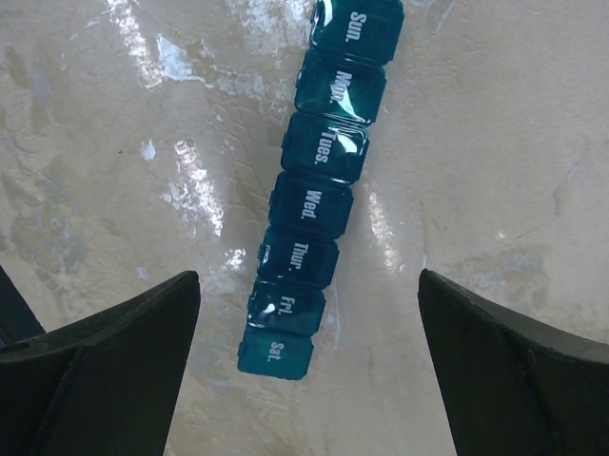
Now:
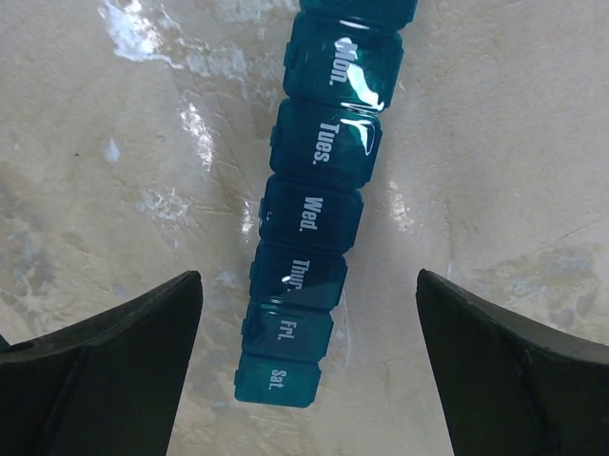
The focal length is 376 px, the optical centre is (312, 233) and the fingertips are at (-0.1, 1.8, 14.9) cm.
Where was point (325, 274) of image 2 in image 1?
[321, 256]
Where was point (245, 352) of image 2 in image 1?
[250, 325]
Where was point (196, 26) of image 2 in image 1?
[227, 56]
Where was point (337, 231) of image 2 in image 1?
[332, 219]
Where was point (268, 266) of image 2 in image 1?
[274, 248]
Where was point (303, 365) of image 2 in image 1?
[298, 338]
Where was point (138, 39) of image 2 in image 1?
[181, 63]
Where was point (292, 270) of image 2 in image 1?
[294, 251]
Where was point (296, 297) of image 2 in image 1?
[295, 276]
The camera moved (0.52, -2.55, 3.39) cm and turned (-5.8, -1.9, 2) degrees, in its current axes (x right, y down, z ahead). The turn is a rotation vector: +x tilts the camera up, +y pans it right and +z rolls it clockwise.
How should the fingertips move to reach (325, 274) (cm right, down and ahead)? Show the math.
Match in image 1: (321, 256)
Lens distortion: small
With the camera's turn undone = (321, 256) rotated by (5.8, 1.9, -2) degrees = (334, 217)
Disparity in y = 217 - 274 = -57 px
Pixels from centre = 217 - 233 = -16 px
Depth = (focal length × move down - pixels from centre × move ahead) / disparity = (376 × (-2.55) - (-16) × 3.39) / (-57) = (-958.8 - (-54.24)) / (-57) = -904.56 / (-57) = 15.9 cm
Right of the camera = (x - centre x) × depth / focal length = (325 - 312) × 15.9 / 376 = 0.5 cm
Down from the camera = (y - centre y) × depth / focal length = (274 - 233) × 15.9 / 376 = 1.7 cm
Offset = (right, down, depth) - fingertips = (0.5, 1.7, 15.9) - (-0.1, 1.8, 14.9) = (0.6, -0.1, 1.0) cm
Between the fingers? maybe
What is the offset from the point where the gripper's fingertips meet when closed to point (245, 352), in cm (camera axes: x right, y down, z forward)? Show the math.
Match in image 1: (250, 325)
Lens distortion: small
With the camera's turn undone = (250, 325) rotated by (5.8, 1.9, -2) degrees = (266, 287)
Disparity in y = 287 - 352 = -65 px
Pixels from centre = 287 - 233 = 54 px
Depth = (focal length × move down - pixels from centre × move ahead) / disparity = (376 × (-2.55) - 54 × 3.39) / (-65) = (-958.8 - 183.06) / (-65) = -1141.86 / (-65) = 17.6 cm
Right of the camera = (x - centre x) × depth / focal length = (245 - 312) × 17.6 / 376 = -3.1 cm
Down from the camera = (y - centre y) × depth / focal length = (352 - 233) × 17.6 / 376 = 5.6 cm
Offset = (right, down, depth) - fingertips = (-3.1, 5.6, 17.6) - (-0.1, 1.8, 14.9) = (-3.0, 3.8, 2.7) cm
Between the fingers? no
